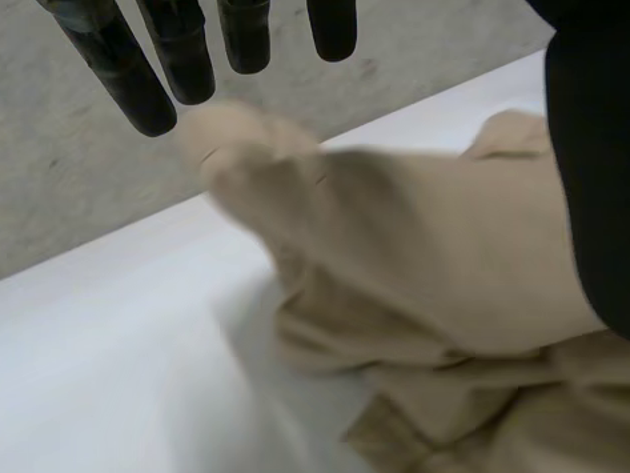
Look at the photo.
What is the distance between the spot at pixel (12, 191) and the spot at pixel (377, 123), measured point to point (meters)? Just the number.
Answer: 0.467
Tell me which of the spot at pixel (377, 123) and the spot at pixel (17, 152) sits nearer to the lens.
Answer: spot at pixel (17, 152)
Find the depth of the spot at pixel (93, 223). Give it in meters. Just the number.
Answer: 0.660
From the camera's point of view, how much farther is the spot at pixel (369, 55) than the spot at pixel (0, 247) (meters)? Just the number.
Answer: 0.106
What depth does the camera see the spot at pixel (51, 261) at (meters)? Just the number.
Answer: 0.646
How far is it from the spot at pixel (369, 55) over to the spot at pixel (17, 152) (meters)? Just the number.
Answer: 0.456
